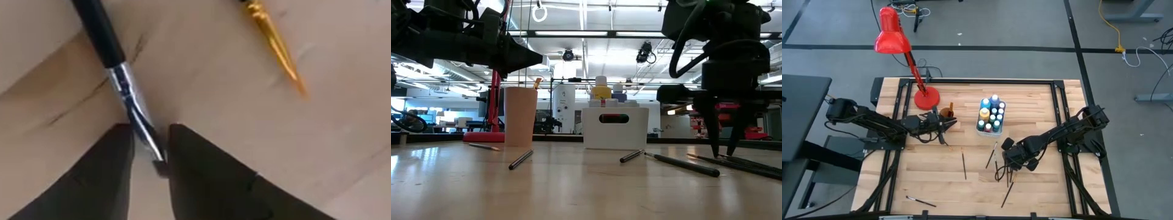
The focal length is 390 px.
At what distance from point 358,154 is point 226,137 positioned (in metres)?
0.043

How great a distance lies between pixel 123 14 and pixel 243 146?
52mm

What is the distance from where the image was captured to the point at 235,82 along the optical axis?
10.8 centimetres

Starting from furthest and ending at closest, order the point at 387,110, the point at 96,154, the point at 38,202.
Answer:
1. the point at 387,110
2. the point at 96,154
3. the point at 38,202

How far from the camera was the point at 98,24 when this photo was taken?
89 millimetres

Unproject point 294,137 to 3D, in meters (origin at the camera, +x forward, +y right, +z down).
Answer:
(0.122, 0.027, 0.008)

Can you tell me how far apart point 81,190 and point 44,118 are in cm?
3.7

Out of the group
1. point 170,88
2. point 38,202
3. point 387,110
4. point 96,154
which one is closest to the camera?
point 38,202

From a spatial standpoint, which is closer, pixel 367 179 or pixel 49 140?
pixel 49 140

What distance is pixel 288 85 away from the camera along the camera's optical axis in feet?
0.372

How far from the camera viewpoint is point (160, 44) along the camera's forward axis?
0.320 ft

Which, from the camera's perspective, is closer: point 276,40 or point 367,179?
point 276,40

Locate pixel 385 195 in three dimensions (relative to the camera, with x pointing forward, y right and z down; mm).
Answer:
(141, 59, 27)

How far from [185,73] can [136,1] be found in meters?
0.023

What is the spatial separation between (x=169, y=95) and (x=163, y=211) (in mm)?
38

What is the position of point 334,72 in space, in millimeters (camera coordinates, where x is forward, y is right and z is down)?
(116, 37, -11)

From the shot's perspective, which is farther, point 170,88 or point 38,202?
point 170,88

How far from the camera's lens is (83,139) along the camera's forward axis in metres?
0.102

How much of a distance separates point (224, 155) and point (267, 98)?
33mm

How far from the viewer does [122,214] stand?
0.272ft

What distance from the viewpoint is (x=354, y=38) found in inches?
4.45

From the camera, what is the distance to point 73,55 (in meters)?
0.092

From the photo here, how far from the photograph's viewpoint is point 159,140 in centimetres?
10.9
